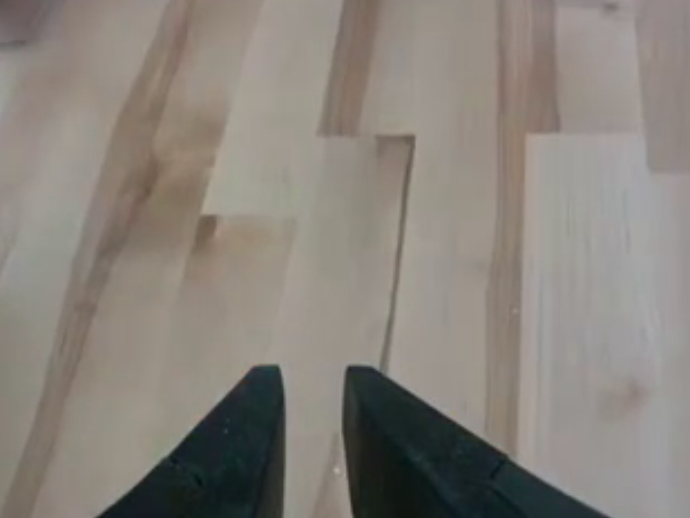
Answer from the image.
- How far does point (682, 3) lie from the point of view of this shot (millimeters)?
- Its depth is about 338 mm.
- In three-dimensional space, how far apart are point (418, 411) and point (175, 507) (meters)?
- approx 0.036 m
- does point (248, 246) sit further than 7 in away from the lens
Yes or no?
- yes
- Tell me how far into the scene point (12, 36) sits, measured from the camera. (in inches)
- I'd estimate 15.9 in.
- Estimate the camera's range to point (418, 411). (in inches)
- Estimated at 3.5 in.
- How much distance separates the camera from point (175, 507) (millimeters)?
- Maybe 62 mm.
